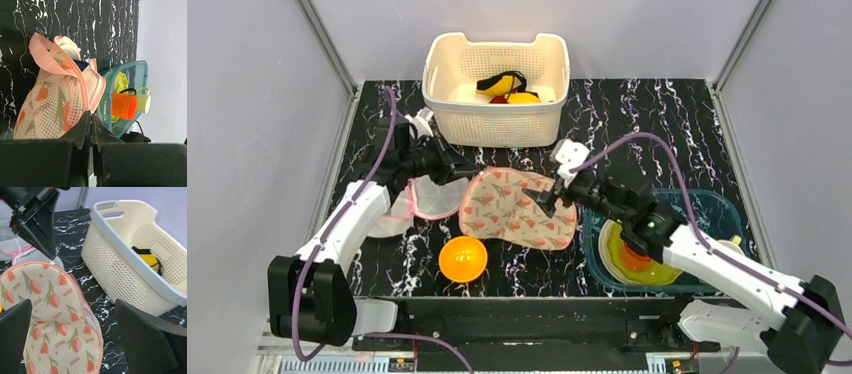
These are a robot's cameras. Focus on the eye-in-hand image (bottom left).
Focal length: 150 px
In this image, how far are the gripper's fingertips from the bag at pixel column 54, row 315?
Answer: roughly 165 millimeters
